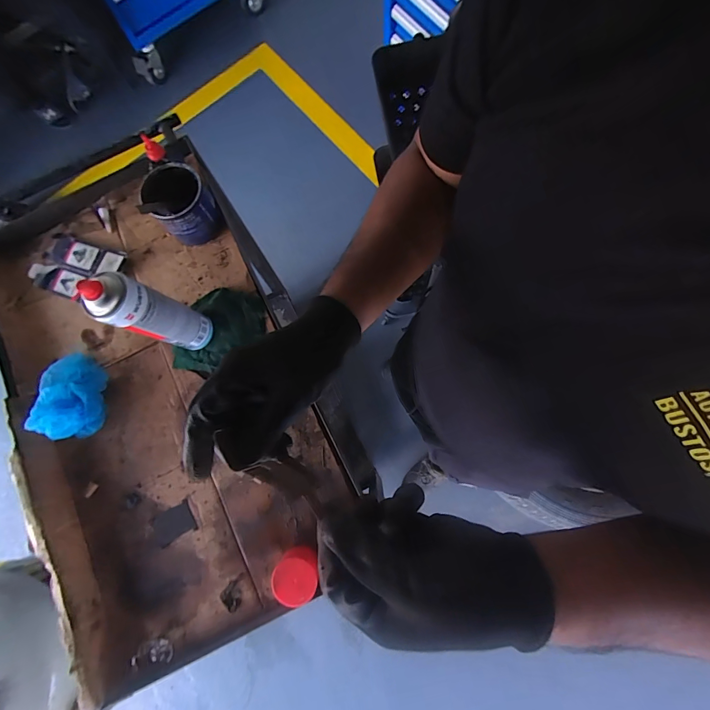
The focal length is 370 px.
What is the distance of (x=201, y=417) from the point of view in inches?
10.13

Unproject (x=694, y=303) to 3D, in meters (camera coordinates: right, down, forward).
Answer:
(0.146, -0.022, 0.157)

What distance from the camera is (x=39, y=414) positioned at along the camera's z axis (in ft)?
1.87

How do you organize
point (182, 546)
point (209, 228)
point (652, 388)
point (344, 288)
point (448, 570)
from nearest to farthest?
point (652, 388) → point (448, 570) → point (344, 288) → point (182, 546) → point (209, 228)

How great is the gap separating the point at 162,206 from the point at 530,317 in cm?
58.0

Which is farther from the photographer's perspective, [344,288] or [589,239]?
[344,288]

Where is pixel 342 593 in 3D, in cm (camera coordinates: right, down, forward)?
(-0.8, 15.3, 23.4)

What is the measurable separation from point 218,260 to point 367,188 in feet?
4.11

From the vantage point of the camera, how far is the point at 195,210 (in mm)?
604

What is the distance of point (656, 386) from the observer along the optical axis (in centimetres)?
18.2

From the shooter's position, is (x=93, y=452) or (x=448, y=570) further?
(x=93, y=452)

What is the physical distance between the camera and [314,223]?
1.74 m

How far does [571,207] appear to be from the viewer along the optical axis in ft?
0.62

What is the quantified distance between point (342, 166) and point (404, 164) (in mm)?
1528

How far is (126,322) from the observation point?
0.47 m

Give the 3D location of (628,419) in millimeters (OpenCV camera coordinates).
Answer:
(153, 36, 205)

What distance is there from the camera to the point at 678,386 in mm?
173

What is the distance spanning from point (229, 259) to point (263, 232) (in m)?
1.08

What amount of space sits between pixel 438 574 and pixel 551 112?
254 millimetres

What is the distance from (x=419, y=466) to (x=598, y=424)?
3.638ft

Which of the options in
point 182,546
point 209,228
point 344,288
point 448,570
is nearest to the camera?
point 448,570

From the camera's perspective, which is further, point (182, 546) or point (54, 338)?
point (54, 338)

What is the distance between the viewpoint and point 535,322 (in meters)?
0.24
